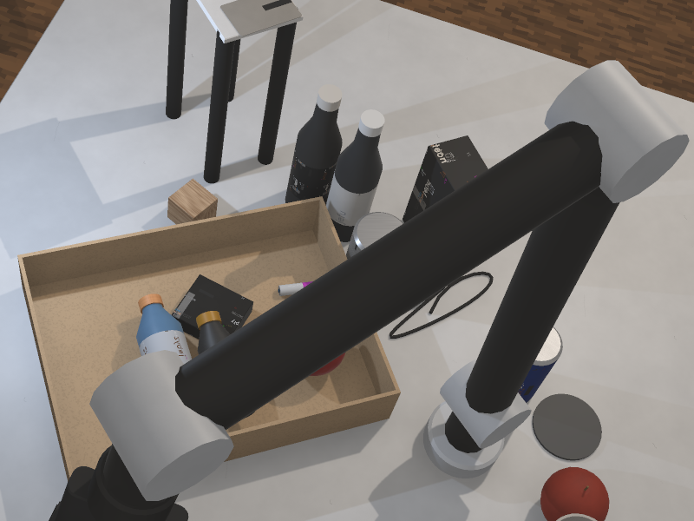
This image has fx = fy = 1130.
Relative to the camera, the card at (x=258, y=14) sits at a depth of 1.4 m.
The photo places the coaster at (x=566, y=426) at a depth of 1.5 m.
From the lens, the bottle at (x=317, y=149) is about 1.5 m away.
